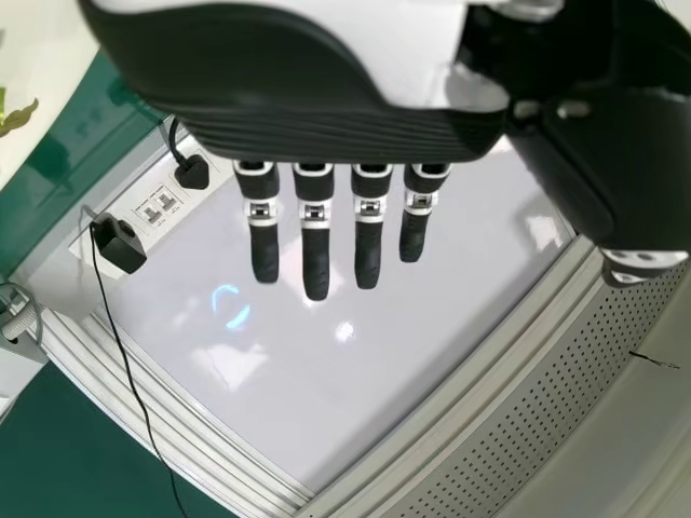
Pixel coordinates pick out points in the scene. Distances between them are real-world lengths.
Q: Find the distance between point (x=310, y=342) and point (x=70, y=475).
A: Somewhere around 46.6 centimetres.
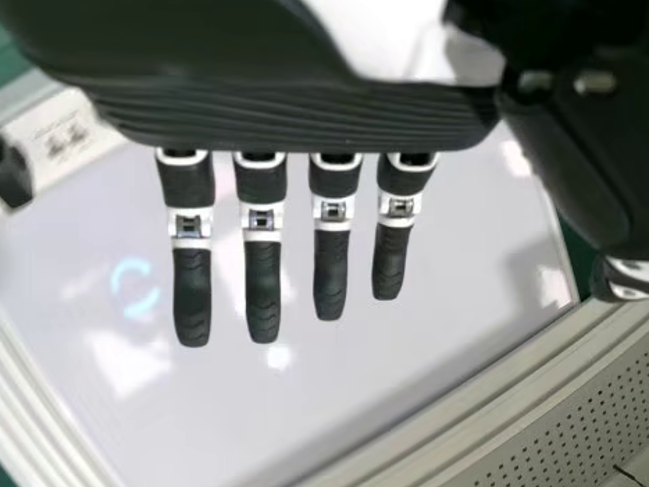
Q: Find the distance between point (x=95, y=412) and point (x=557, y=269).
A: Somewhere around 63.0 centimetres.
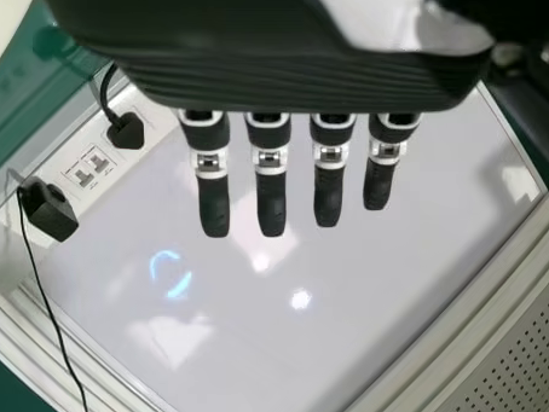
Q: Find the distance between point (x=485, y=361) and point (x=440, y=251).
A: Somewhere around 21.3 centimetres.
